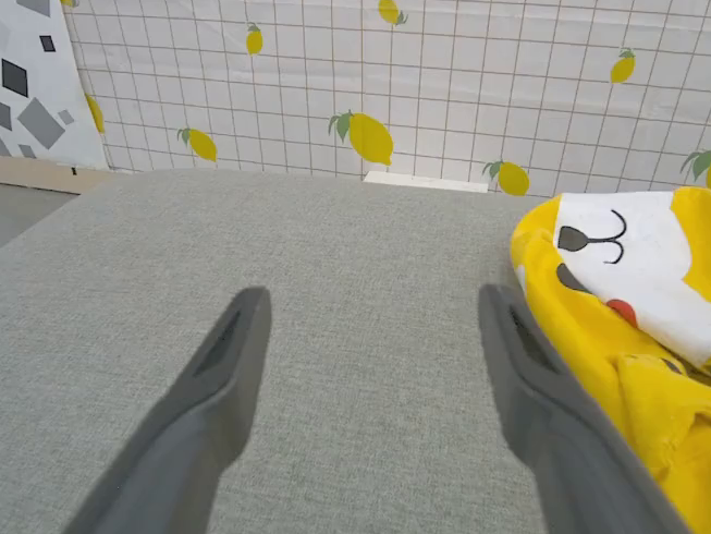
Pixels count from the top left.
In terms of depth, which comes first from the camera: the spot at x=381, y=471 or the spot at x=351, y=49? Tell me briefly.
The spot at x=381, y=471 is closer to the camera.
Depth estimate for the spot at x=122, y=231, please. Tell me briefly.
377 mm, roughly.
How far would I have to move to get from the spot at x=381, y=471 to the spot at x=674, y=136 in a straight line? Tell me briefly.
Around 823 mm, point to point.
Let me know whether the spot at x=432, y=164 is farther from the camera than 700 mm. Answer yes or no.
yes
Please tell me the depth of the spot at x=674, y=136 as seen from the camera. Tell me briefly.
It's 813 mm away.
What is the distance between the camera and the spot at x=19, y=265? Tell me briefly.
350 mm, roughly.
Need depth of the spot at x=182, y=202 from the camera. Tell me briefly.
Roughly 415 mm from the viewpoint.
